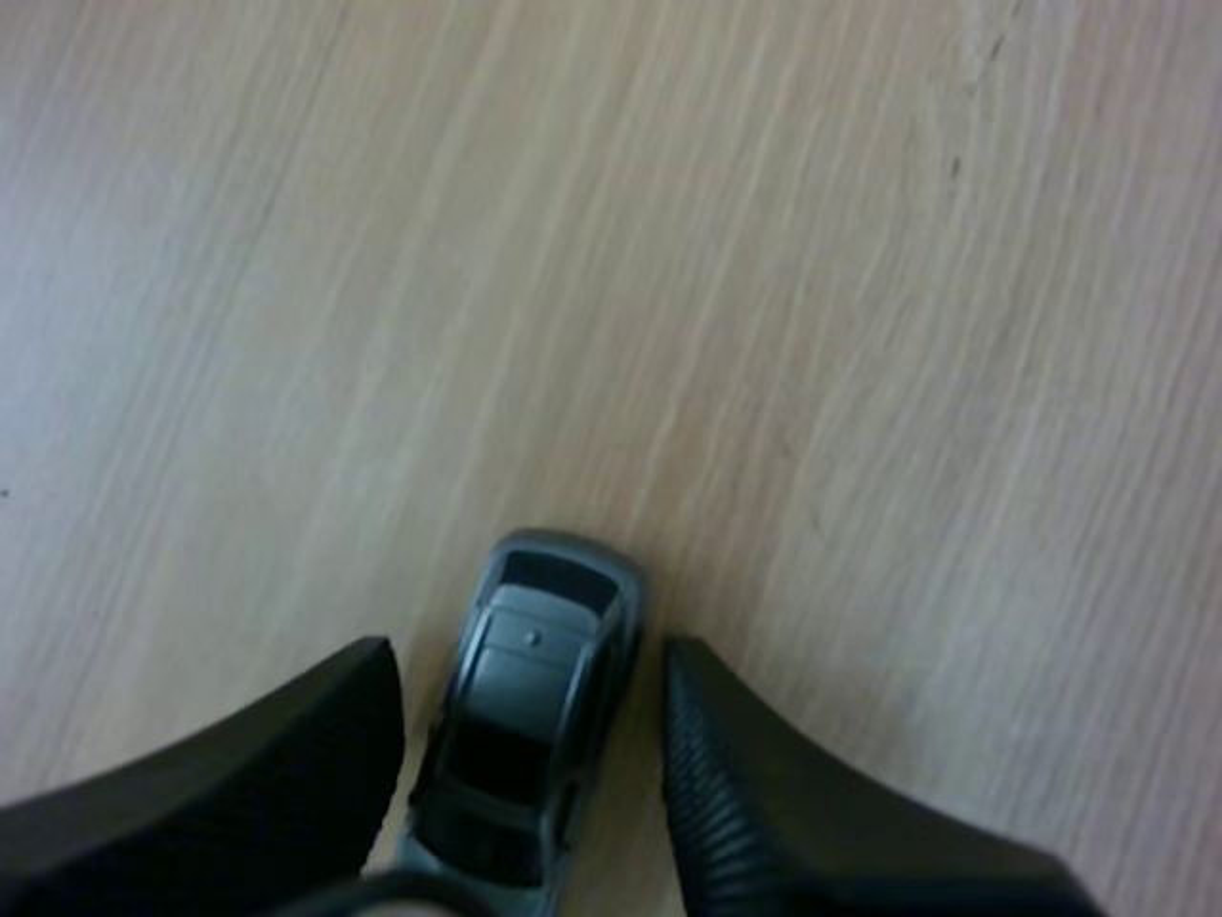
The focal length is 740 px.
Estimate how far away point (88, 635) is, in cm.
13.5
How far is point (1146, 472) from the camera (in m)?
0.12
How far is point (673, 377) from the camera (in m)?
0.13
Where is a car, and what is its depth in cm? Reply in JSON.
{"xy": [548, 640], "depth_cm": 10.9}
